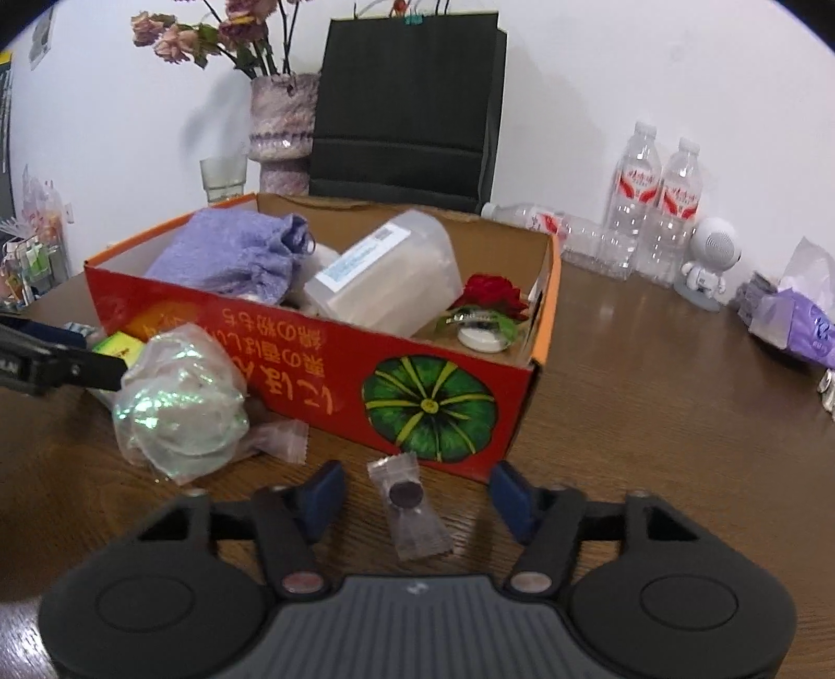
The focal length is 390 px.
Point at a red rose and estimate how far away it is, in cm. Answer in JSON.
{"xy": [485, 291], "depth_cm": 25.7}
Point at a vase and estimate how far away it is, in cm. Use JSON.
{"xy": [282, 100], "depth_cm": 45.3}
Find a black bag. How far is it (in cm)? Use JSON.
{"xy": [410, 97], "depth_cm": 41.4}
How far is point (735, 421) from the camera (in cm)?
24.1
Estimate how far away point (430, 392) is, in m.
0.16
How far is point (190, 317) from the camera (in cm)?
18.6
